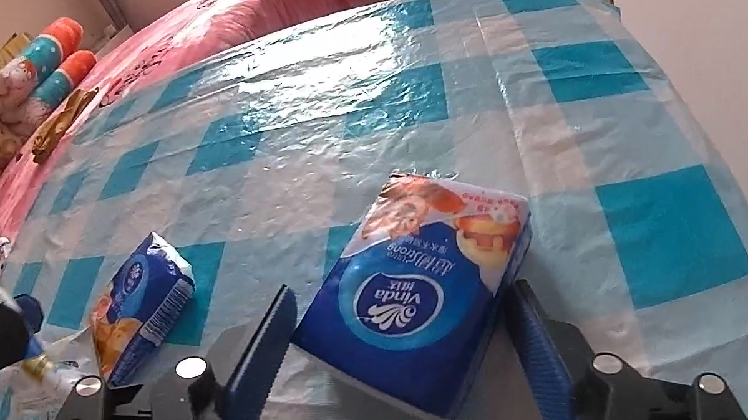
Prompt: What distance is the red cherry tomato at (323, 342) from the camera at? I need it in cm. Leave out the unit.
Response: no red cherry tomato in view

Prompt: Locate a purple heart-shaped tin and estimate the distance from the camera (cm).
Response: not in this picture

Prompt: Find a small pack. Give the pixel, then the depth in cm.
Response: (146, 298), 14.3 centimetres

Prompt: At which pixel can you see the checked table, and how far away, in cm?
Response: (670, 229), 12.3 centimetres

